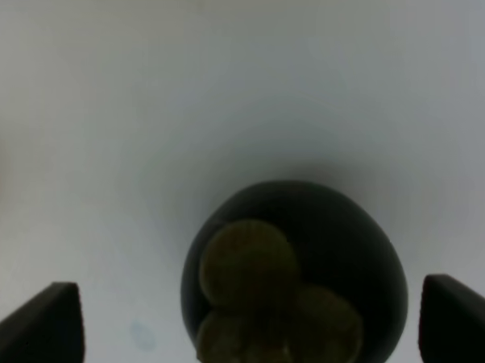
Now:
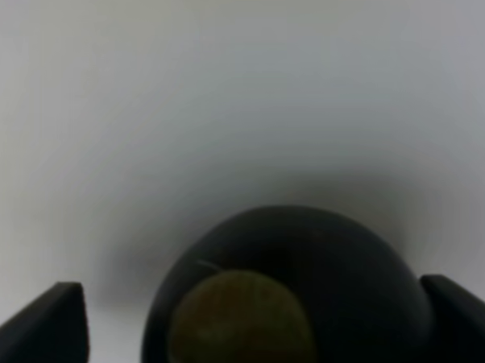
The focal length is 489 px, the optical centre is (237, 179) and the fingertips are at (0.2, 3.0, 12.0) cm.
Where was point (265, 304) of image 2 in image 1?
[259, 237]
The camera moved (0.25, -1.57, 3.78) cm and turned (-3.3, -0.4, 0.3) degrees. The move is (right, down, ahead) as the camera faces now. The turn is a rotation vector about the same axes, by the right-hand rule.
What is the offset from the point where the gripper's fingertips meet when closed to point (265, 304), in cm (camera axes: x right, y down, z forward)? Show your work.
Same point in image 1: (259, 237)
Lens distortion: small
With the camera's turn undone = (259, 237) rotated by (3.3, 0.4, -0.3) degrees = (263, 208)
Parallax in y = 208 − 304 = -96 px
Pixels from centre = 208 − 179 = 29 px
Depth = (focal length × move down − pixels from centre × move ahead) ÷ parallax = (489 × (-1.57) − 29 × 3.78) ÷ (-96) = (-767.73 − 109.62) ÷ (-96) = -877.35 ÷ (-96) = 9.1 cm
Right of the camera = (x − centre x) × depth ÷ focal length = (265 − 237) × 9.1 ÷ 489 = 0.5 cm
Down from the camera = (y − centre y) × depth ÷ focal length = (304 − 179) × 9.1 ÷ 489 = 2.3 cm
From the fingertips = (right, down, depth) − fingertips = (0.5, 2.3, 9.1) − (0.2, 3.0, 12.0) = (0.3, -0.7, -2.9) cm
If I closed now, would that point be between the fingertips? maybe
